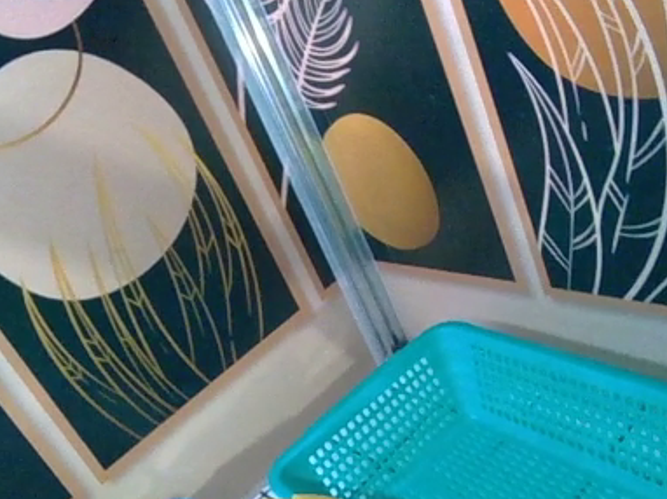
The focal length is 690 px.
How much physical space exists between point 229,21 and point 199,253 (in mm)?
261

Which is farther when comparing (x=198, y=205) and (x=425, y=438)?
(x=198, y=205)

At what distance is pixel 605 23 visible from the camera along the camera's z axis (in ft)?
1.693

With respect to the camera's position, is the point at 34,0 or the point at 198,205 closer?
the point at 34,0

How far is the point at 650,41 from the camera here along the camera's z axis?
500 millimetres

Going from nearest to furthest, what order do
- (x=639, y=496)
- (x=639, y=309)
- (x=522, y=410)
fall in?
(x=639, y=496)
(x=639, y=309)
(x=522, y=410)

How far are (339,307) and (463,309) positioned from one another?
17.2 centimetres

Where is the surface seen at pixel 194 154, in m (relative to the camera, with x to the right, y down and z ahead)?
(-0.158, -0.107, 0.773)

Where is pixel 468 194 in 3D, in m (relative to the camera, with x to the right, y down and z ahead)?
(0.135, -0.055, 0.713)

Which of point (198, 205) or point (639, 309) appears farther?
point (198, 205)

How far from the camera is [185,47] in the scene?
75.4 cm

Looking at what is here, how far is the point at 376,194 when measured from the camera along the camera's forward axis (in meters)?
0.827

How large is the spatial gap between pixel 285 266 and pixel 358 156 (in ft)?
0.548

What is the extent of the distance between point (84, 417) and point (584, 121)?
1.859ft

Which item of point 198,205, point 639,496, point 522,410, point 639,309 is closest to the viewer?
point 639,496

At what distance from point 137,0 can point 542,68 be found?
0.414 m

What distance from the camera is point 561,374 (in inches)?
24.65

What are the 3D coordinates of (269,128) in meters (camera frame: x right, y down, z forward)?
(-0.077, -0.143, 0.824)

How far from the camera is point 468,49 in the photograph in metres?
0.610

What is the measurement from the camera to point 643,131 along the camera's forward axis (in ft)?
1.784

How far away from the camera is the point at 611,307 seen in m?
0.668

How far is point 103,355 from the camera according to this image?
2.381 feet

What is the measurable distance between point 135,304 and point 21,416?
0.165 m
